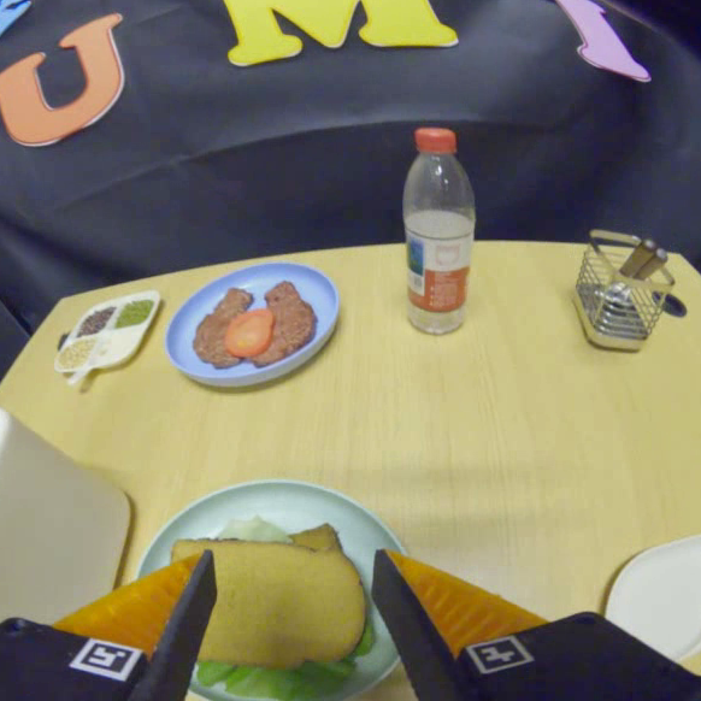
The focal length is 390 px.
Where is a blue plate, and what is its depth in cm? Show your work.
Location: (261, 276)
Edges: (167, 354), (338, 297)
Span in the image = √((338 − 167)² + (354 − 297)²) = 180 px
Actual span ≈ 21.3 cm
Depth = focal length × actual span ÷ span in the image = 390 × 21.3 ÷ 180 = 46.1 cm
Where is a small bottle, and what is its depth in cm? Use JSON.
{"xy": [437, 192], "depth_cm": 26.0}
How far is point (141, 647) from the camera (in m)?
0.072
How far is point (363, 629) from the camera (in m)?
0.199
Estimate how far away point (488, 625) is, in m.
0.078
